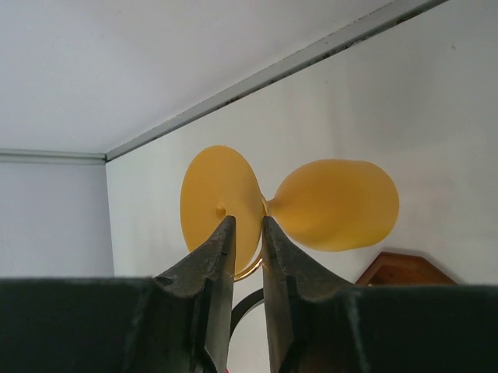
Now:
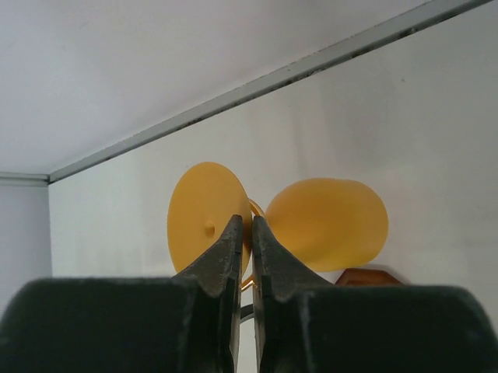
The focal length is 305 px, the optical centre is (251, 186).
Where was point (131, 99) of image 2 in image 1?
[170, 80]
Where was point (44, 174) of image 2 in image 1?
[102, 153]
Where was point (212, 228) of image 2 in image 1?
[223, 210]
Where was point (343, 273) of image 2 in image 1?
[376, 257]
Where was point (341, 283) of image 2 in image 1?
[373, 268]
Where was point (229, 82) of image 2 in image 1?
[264, 59]
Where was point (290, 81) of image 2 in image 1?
[328, 55]
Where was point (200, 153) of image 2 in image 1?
[237, 132]
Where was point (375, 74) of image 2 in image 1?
[421, 41]
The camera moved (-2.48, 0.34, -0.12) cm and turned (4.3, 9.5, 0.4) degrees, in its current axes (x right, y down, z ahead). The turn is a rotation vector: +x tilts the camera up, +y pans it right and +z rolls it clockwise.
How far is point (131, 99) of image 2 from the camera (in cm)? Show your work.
Match in image 1: (170, 80)
Lens distortion: small
Without the rotation = (170, 80) rotated by (-4.3, -9.5, -0.4) degrees = (115, 100)
Disparity in x = 115 − 131 = -16 px
Pixels from centre = 115 − 251 = -136 px
Depth = (focal length × move right − pixels from centre × move ahead) / disparity = (305 × (-2.48) − (-136) × (-0.12)) / (-16) = (-756.4 − 16.32) / (-16) = -772.72 / (-16) = 48.3 cm
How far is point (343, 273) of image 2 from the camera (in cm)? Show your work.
Match in image 1: (376, 257)
Lens distortion: small
Without the rotation = (376, 257) rotated by (-4.3, -9.5, -0.4) degrees = (323, 277)
Disparity in x = 323 − 343 = -20 px
Pixels from centre = 323 − 251 = 72 px
Depth = (focal length × move right − pixels from centre × move ahead) / disparity = (305 × (-2.48) − 72 × (-0.12)) / (-20) = (-756.4 − (-8.64)) / (-20) = -747.76 / (-20) = 37.4 cm
